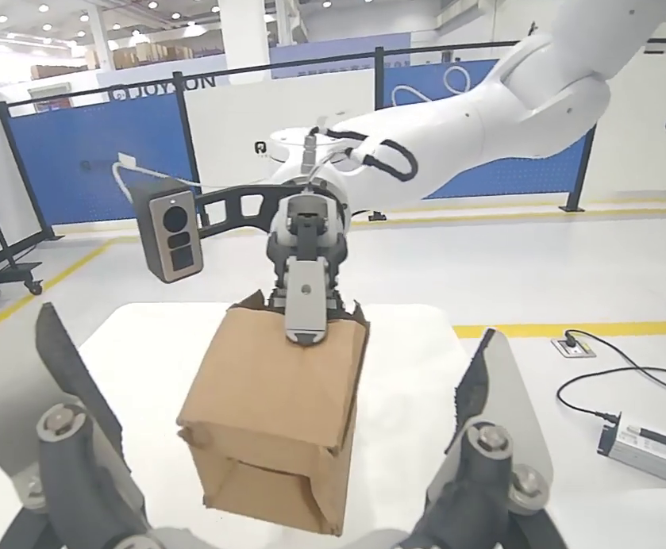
How far apart are the point at column 652, row 218 and the power brick at column 660, row 451 in real space, point to point?
A: 5.4 m B: 2.5 m
B
which one closer to camera, the power brick at column 660, row 451 or the point at column 21, row 262?
A: the power brick at column 660, row 451 B: the point at column 21, row 262
A
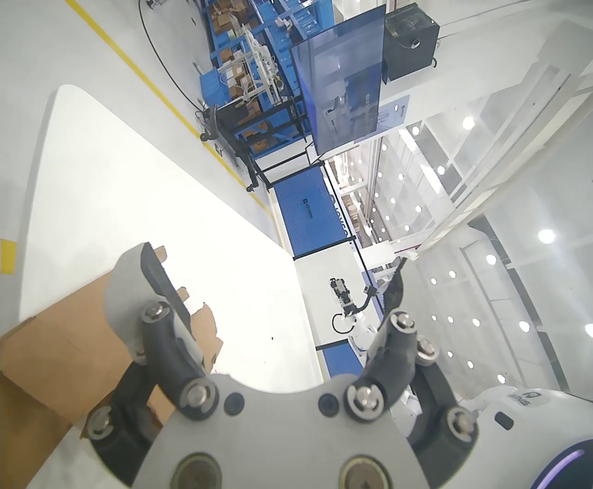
How far apart are the carton at column 60, row 343 and the point at column 443, row 297 in real space, point to point?
A: 4.4 m B: 7.4 m
B
which one closer to camera, the point at column 166, row 312 or the carton at column 60, row 343?
A: the point at column 166, row 312 B: the carton at column 60, row 343
A
